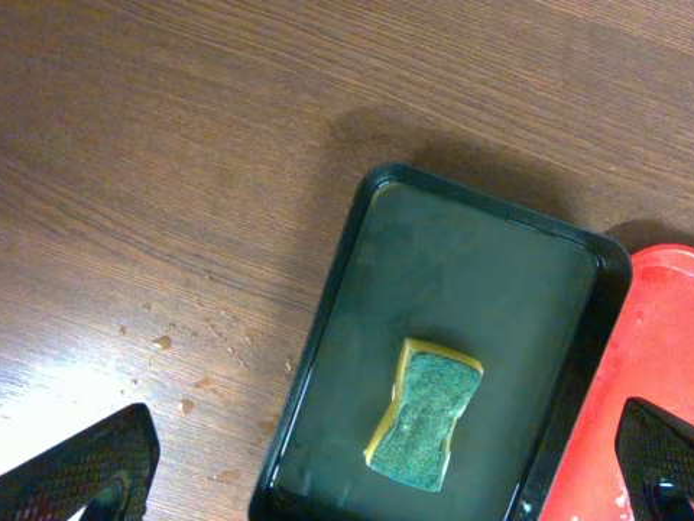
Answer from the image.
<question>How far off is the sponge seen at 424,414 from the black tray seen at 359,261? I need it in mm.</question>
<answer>About 117 millimeters.</answer>
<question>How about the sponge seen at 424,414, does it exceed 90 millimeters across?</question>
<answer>No.</answer>
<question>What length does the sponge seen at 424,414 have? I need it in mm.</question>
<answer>About 100 millimeters.</answer>
